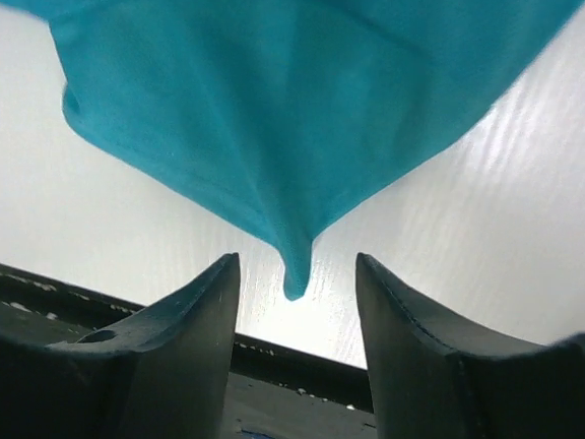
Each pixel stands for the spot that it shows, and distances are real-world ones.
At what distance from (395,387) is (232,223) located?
12.6 cm

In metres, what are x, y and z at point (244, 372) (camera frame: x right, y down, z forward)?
(-0.031, 0.096, 0.253)

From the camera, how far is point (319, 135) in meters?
0.17

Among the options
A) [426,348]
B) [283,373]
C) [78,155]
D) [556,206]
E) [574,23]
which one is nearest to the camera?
[426,348]

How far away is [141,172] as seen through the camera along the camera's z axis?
20.2cm

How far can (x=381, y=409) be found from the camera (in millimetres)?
103

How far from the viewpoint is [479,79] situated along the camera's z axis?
142 mm

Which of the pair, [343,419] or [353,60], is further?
[343,419]

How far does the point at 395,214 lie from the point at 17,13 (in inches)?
7.43

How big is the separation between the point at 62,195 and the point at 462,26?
8.37 inches

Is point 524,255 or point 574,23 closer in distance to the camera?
point 574,23

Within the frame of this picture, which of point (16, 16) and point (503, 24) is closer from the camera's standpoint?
point (503, 24)

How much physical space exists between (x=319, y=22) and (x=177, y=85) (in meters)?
0.07

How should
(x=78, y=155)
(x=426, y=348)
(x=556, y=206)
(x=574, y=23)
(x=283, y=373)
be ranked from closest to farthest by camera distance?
(x=426, y=348)
(x=574, y=23)
(x=556, y=206)
(x=78, y=155)
(x=283, y=373)

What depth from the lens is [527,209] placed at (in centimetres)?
16.6

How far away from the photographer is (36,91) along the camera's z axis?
0.19 metres

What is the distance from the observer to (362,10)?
13.5 centimetres

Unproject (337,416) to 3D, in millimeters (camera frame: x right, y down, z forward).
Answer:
(28, 124, 253)

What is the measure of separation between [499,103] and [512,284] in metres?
0.09

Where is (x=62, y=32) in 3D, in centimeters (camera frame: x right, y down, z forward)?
(-9.8, -7.9, 16.8)

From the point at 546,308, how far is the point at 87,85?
23.5 cm

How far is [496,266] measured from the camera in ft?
0.60

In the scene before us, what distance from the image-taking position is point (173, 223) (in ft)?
0.70
